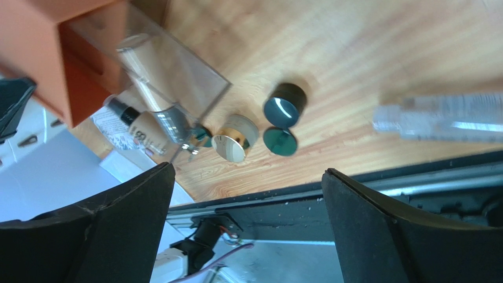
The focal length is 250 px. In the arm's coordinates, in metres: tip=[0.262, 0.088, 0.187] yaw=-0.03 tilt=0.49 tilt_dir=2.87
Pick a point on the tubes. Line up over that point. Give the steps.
Tubes: pixel (145, 65)
Going straight down, the gripper lands at: (324, 53)
Offset right in the picture ≈ -0.132 m
Offset up in the picture ≈ 0.010 m (as if seen from straight overhead; perspective puts the point's pixel below the landing spot)
Picture right, in the arm's axes = (cos(yaw), sin(yaw)) = (cos(-0.03), sin(-0.03)) = (1.000, -0.030)
Picture up, in the arm's axes = (-sin(yaw), cos(yaw)) = (0.030, 1.000)
Move = offset right × picture right + offset up × picture up = -0.132 × (1.000, -0.030) + 0.010 × (0.030, 1.000) = (-0.132, 0.014) m
Goal = tip + move = (0.262, 0.088) + (-0.132, 0.014) = (0.130, 0.102) m
Distance to move = √((-0.132)² + 0.014²) = 0.133 m
Lined up to begin with (within 0.02 m)? 0.133 ≥ 0.02, so no
